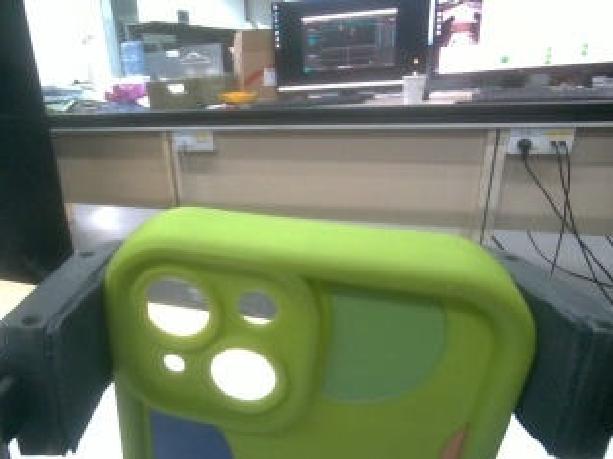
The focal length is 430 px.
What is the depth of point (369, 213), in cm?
162.9
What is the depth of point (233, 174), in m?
1.721
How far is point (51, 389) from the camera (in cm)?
6.7
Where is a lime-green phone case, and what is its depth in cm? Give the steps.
Location: (323, 340)
Endpoints: (112, 338), (533, 338)
Size in pixels = 533 - 112 = 421 px
True size ≈ 7.6 cm
Depth = focal length * true size / size in pixels = 430 * 7.6 / 421 = 7.8 cm
